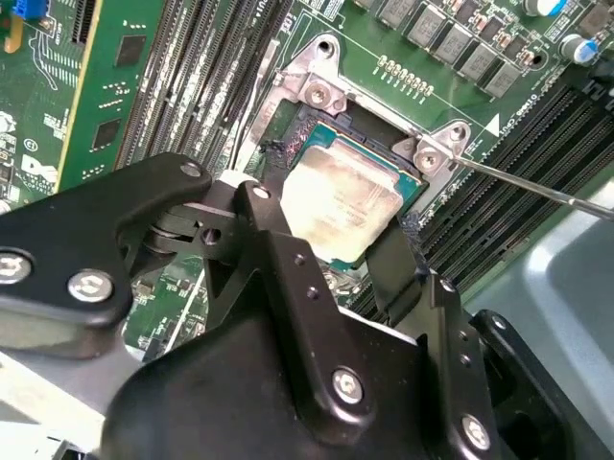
### Is it the case that the surface at column 488, row 428 lies farther from the camera than the surface at column 216, row 156?
No.

### Find which of the surface at column 502, row 293 and the surface at column 548, row 140 lies farther from the camera.
The surface at column 502, row 293.

### Is the surface at column 536, row 55 farther from the camera than the surface at column 472, row 363?
Yes.

### Is the surface at column 520, row 365 at less than 20 cm from the camera?
Yes.

### How much is the distance from the surface at column 488, row 428 to the surface at column 216, row 156?
About 12.0 cm.

